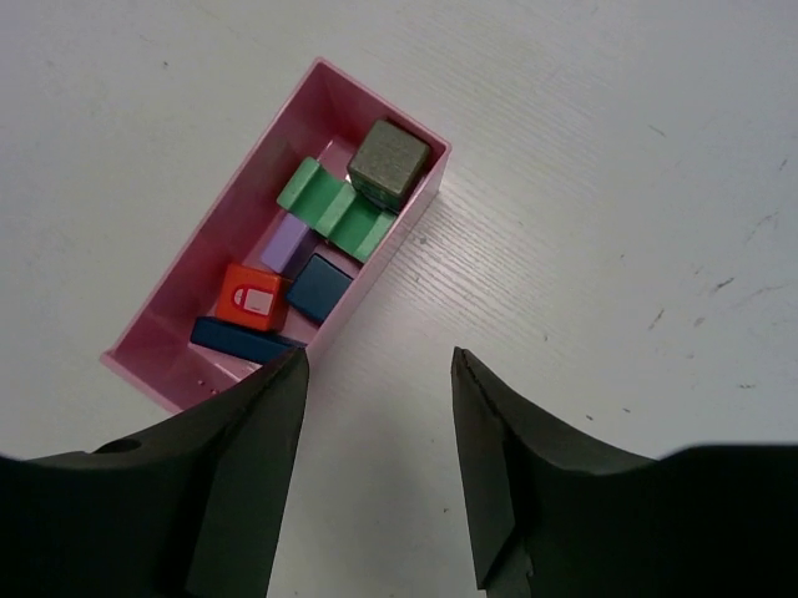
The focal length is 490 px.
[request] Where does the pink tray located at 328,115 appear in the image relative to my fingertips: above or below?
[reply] above
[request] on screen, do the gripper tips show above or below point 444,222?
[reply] below
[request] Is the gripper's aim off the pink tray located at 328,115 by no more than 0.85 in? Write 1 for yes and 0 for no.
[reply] 0
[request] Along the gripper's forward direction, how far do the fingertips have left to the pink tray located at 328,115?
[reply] 6.3 in
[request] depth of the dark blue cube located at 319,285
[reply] 9.9 in
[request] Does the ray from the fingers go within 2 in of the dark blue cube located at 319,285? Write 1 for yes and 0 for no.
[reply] 0
